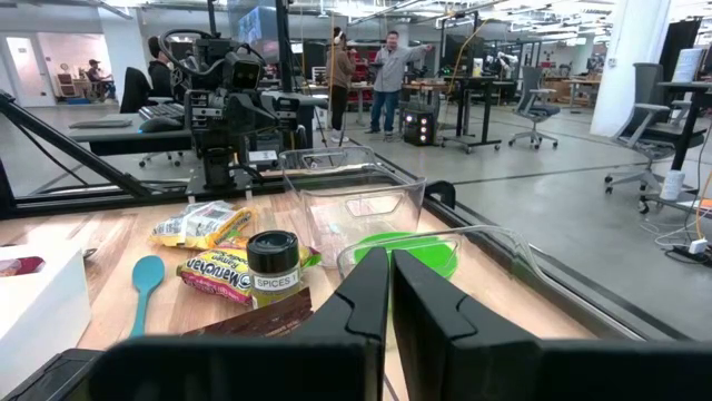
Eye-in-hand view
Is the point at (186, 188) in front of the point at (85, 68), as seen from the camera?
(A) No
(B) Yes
(B)
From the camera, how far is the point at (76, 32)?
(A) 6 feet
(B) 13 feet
(B)
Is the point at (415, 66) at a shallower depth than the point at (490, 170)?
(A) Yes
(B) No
(B)
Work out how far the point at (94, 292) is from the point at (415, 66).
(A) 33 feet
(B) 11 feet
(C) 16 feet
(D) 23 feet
(C)
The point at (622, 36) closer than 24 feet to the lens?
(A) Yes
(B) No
(A)
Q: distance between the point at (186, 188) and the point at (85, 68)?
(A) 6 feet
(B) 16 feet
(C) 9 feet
(B)
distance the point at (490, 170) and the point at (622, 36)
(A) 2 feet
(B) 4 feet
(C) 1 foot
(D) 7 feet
(D)
